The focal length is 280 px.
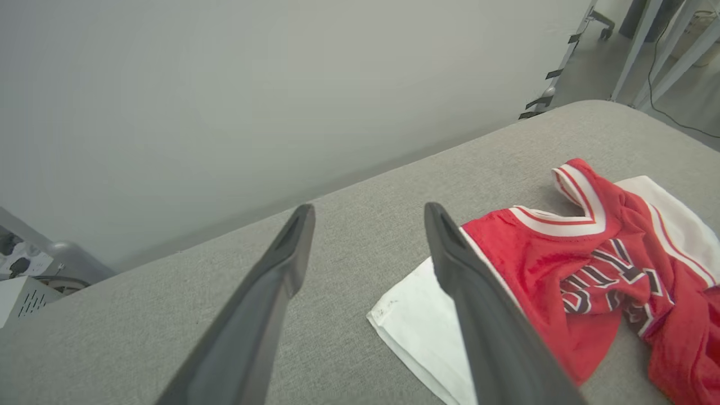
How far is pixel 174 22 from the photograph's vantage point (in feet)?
1.066

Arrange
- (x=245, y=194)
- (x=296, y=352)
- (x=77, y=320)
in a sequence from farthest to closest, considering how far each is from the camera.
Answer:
(x=245, y=194), (x=77, y=320), (x=296, y=352)

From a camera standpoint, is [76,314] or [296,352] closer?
[296,352]

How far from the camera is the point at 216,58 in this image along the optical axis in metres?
0.371

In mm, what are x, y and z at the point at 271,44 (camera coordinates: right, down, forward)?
(-123, -213, 386)

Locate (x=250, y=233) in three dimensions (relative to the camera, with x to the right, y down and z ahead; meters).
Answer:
(-0.126, 0.047, 0.321)

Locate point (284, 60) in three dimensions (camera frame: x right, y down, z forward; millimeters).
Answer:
(-110, -200, 408)

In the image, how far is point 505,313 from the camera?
6.4 centimetres

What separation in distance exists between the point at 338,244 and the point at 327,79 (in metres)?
0.294

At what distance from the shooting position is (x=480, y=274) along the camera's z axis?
74mm

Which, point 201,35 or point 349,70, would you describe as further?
point 349,70

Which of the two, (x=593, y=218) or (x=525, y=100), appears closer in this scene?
(x=593, y=218)

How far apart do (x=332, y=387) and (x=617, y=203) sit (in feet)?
1.082

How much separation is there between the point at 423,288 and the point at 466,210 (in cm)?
12.7

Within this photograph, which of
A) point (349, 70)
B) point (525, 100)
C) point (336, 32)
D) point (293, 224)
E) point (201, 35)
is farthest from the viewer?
point (525, 100)

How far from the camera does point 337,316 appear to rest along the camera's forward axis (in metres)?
0.243

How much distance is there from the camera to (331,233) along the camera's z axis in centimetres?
31.1

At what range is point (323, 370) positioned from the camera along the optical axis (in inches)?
8.40

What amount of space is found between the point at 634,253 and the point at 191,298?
42.3 centimetres

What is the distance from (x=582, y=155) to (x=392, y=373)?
430mm

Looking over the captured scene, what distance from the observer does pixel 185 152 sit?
447 mm

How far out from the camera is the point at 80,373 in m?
0.212

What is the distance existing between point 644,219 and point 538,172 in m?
0.140
